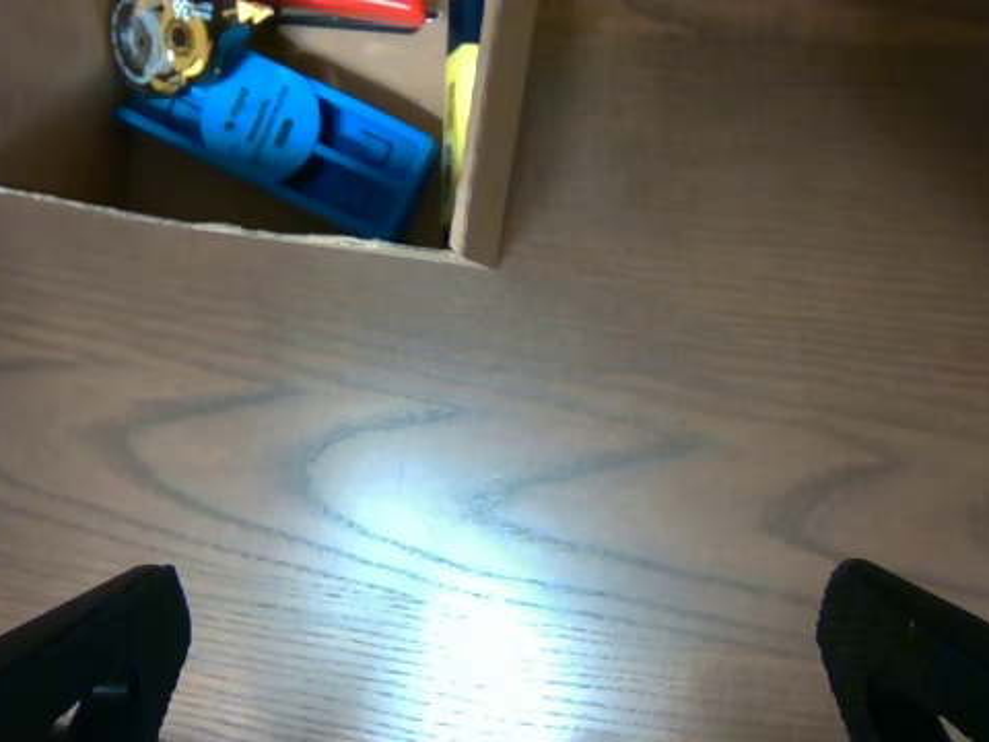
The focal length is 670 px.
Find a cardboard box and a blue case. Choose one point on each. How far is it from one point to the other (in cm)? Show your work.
Cardboard box: pixel (31, 141), depth ≈ 26.4 cm
Blue case: pixel (264, 122), depth ≈ 28.6 cm
Difference in the image plane ≈ 8.7 cm
Depth difference = 28.6 - 26.4 = 2.2 cm
Straight-line distance = √(difference in the image plane² + depth difference²) = √(8.7² + 2.2²) = 9.0 cm
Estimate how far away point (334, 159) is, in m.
0.29
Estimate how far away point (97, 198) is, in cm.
30.9
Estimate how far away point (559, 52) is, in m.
0.30
